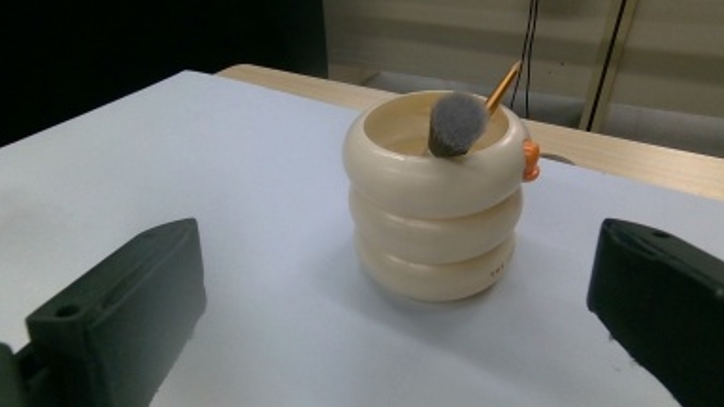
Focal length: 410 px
estimated width of the brush (cm) ... 2.2
3D distance between the brush @ column 457, row 121 and the thin wooden stick @ column 504, row 85 (cm) ... 7.4
the brush compared to the thin wooden stick, nearer ... brush
